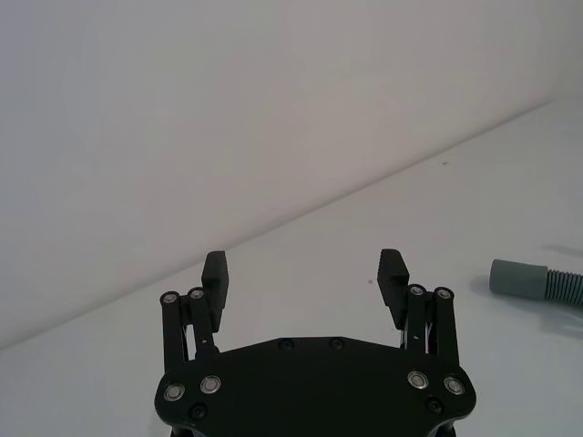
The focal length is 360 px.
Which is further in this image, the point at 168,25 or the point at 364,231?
the point at 364,231

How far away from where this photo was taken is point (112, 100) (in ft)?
1.15

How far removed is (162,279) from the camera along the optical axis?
0.47 metres

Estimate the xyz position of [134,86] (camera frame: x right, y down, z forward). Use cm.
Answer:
(-15.4, -13.2, 35.1)

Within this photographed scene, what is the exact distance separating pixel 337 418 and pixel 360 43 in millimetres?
466

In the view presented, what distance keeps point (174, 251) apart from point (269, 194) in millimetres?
142

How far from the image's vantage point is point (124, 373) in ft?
1.11

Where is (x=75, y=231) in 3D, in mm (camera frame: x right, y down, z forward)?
(-238, 13, 392)

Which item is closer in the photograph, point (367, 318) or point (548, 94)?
point (367, 318)

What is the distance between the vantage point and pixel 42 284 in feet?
1.32

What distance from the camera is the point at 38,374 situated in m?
0.36

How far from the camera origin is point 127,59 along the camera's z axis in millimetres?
338

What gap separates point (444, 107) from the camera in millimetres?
571

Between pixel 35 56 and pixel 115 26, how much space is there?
0.07m

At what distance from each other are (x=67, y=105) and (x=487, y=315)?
0.43 meters

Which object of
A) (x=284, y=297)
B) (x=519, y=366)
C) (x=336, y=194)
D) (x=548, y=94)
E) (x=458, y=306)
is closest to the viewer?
(x=519, y=366)

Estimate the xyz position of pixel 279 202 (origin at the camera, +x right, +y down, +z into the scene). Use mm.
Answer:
(-15, -24, 486)

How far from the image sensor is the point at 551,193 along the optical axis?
1.396ft

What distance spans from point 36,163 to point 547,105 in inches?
32.29

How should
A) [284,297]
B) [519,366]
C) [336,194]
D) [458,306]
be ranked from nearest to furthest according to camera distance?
[519,366] → [458,306] → [284,297] → [336,194]

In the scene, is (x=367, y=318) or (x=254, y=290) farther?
(x=254, y=290)

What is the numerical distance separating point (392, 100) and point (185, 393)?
20.11 inches

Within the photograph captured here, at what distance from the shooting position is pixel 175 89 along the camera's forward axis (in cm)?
36.7
